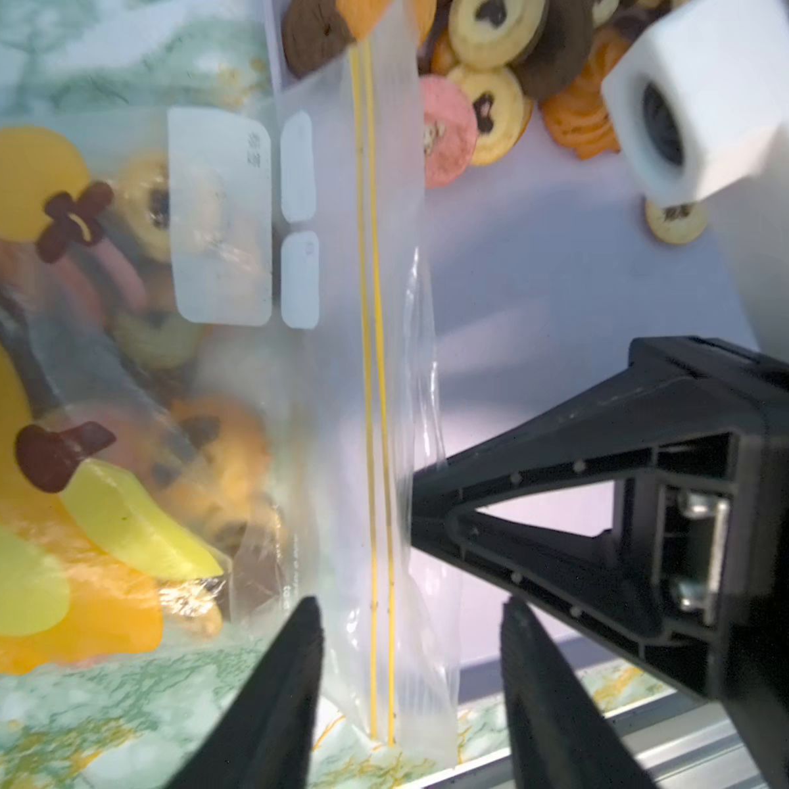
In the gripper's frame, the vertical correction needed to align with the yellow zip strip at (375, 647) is 37mm down.
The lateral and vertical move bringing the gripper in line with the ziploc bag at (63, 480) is 94mm to the left and 7mm up.
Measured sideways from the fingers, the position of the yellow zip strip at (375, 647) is 8mm to the left.
